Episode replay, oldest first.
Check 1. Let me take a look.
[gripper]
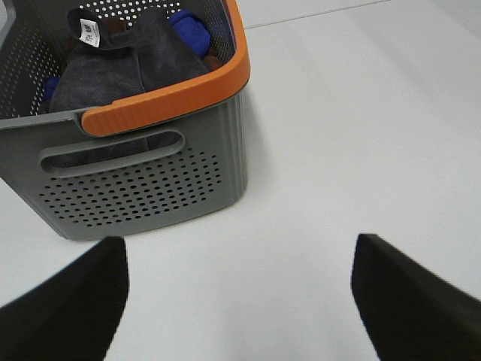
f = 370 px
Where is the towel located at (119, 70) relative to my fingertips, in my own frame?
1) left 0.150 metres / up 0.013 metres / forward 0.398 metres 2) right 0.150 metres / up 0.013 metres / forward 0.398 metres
1)

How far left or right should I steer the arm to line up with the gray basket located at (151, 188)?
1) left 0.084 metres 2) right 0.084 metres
1)

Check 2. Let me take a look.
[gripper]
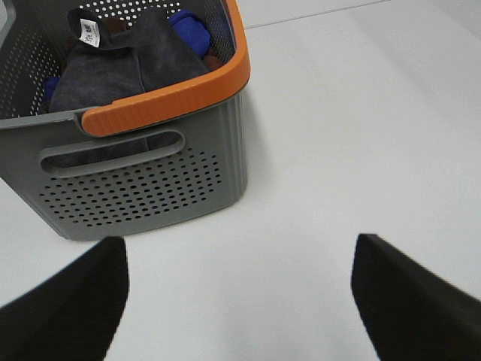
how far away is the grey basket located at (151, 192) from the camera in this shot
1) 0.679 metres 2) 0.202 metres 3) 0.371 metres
3)

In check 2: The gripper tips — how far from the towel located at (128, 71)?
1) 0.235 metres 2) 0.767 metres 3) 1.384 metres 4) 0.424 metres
4)

